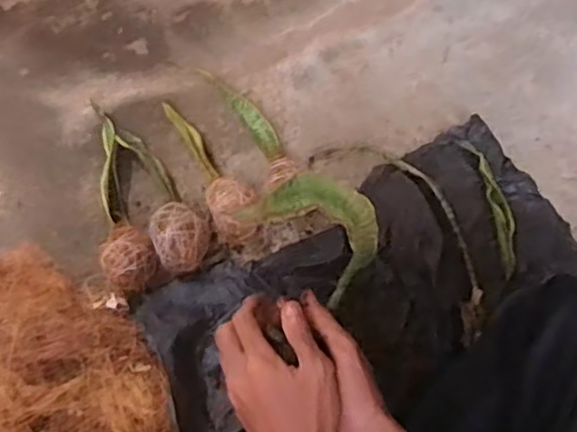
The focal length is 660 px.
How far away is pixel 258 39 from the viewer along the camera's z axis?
107.6cm

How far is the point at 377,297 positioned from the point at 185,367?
24.6 centimetres

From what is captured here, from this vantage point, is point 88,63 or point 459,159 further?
point 88,63

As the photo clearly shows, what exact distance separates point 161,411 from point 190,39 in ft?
1.945

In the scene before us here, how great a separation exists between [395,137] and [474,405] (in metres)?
0.429

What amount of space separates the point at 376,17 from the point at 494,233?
0.442 metres

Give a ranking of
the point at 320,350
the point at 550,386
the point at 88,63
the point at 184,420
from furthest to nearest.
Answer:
the point at 88,63 → the point at 184,420 → the point at 550,386 → the point at 320,350

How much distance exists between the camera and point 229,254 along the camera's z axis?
2.917 ft

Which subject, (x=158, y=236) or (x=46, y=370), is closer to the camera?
(x=46, y=370)

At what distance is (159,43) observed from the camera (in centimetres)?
109.0

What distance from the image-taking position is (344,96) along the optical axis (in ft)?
3.337

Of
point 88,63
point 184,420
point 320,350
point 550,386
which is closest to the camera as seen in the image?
point 320,350

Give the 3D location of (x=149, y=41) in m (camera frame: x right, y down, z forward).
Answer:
(-0.228, -0.287, 1.090)

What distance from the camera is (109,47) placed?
3.543 feet

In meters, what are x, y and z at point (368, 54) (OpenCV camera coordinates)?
(0.128, -0.258, 1.063)

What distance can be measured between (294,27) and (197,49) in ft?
0.534

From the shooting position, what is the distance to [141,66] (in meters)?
1.077

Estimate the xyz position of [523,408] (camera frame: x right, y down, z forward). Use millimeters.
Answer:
(228, 187, 644)

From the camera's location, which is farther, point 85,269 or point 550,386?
point 85,269

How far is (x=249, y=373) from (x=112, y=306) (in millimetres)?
375

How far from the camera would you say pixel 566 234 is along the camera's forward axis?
873 mm

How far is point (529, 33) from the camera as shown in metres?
1.078

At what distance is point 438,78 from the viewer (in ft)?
3.326
